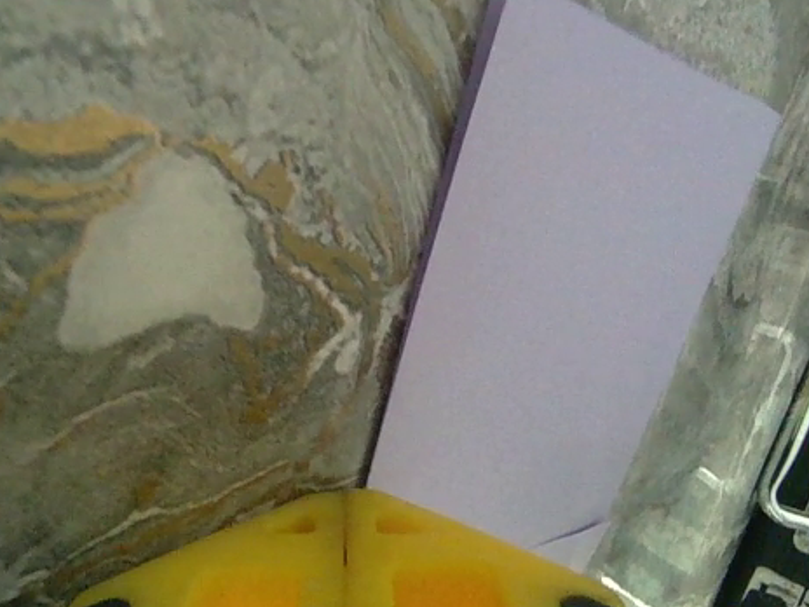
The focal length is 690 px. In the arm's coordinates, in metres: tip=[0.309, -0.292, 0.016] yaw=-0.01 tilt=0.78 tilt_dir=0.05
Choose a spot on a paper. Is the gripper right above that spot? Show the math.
Paper: pixel (604, 164)
Spot straight below the gripper: (333, 523)
Gap right in the picture ~ 0.063 m
Gap up in the picture ~ 0.039 m
Picture right, in the arm's axes = (cos(yaw), sin(yaw)) = (cos(-0.01), sin(-0.01)) = (1.000, -0.010)
Picture up, in the arm's axes = (-sin(yaw), cos(yaw)) = (0.010, 1.000)
Move = gap right * picture right + gap up * picture up = 0.063 * (1.000, -0.010) + 0.039 * (0.010, 1.000) = (0.063, 0.038) m
New position = tip + move = (0.309, -0.292) + (0.063, 0.038) = (0.372, -0.254) m
Length of the move = sqrt(0.063**2 + 0.038**2) = 0.074 m
Lined up (within 0.02 m)? 0.074 >= 0.02, so no
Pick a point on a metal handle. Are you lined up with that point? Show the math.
Metal handle: pixel (794, 431)
Spot straight below the gripper: (333, 523)
Gap right in the picture ~ 0.345 m
Gap up in the picture ~ -0.162 m (measured parallel to the ground, though from here the point appears above the landing spot)
Picture right, in the arm's axes = (cos(yaw), sin(yaw)) = (cos(-0.01), sin(-0.01)) = (1.000, -0.010)
Picture up, in the arm's axes = (-sin(yaw), cos(yaw)) = (0.010, 1.000)
Move = gap right * picture right + gap up * picture up = 0.345 * (1.000, -0.010) + (-0.162) * (0.010, 1.000) = (0.343, -0.165) m
New position = tip + move = (0.309, -0.292) + (0.343, -0.165) = (0.652, -0.457) m
Length of the move = sqrt(0.343**2 + (-0.165)**2) = 0.381 m
Lined up (within 0.02 m)? 0.381 >= 0.02, so no
